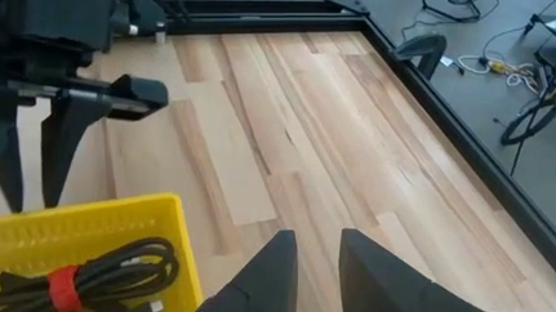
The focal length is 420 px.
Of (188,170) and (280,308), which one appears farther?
(188,170)

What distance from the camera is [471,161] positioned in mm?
486

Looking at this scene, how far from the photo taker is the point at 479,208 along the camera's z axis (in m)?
0.442

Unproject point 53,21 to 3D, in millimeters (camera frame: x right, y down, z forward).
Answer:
(-124, -74, 234)

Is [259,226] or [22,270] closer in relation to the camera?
[22,270]

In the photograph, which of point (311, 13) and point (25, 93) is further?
point (311, 13)

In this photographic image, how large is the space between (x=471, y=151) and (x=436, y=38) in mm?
199

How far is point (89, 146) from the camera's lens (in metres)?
0.404

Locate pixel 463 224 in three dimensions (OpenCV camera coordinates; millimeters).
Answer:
(190, 71, 422)

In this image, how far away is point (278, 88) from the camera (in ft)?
1.717

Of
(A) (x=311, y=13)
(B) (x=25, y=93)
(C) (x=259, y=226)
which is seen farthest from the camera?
(A) (x=311, y=13)

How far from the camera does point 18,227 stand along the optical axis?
26.6 cm

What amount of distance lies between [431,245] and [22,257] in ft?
1.118

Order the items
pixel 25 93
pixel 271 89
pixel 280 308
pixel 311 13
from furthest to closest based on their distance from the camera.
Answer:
pixel 311 13, pixel 271 89, pixel 25 93, pixel 280 308

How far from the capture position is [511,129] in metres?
2.001

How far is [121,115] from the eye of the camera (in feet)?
1.108

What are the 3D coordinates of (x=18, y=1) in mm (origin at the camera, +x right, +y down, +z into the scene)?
(-143, -85, 235)

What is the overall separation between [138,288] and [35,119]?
24.5 centimetres

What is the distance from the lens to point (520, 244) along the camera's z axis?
419 millimetres

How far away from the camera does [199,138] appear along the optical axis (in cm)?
43.7

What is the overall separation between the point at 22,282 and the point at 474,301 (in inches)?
13.90

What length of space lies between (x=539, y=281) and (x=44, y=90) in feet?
1.479

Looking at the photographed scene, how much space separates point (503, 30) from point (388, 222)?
3056 millimetres
